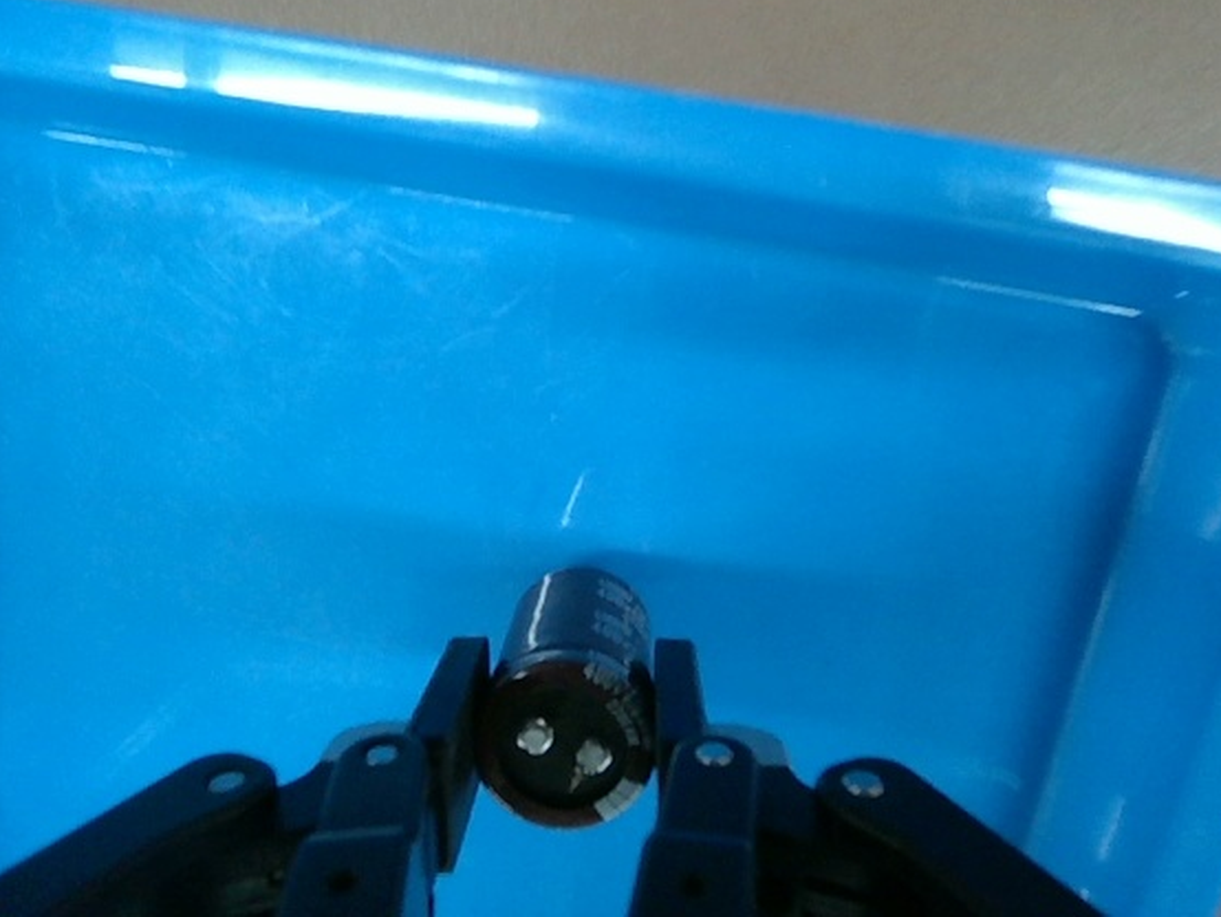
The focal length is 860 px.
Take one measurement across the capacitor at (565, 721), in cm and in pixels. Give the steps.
Real span ≈ 5.2 cm
Opposite edges: (565, 569), (565, 827)
Span in pixels = 827 - 569 = 258 px
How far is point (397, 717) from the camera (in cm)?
20.8
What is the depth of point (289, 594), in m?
0.202
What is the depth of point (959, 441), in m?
0.185
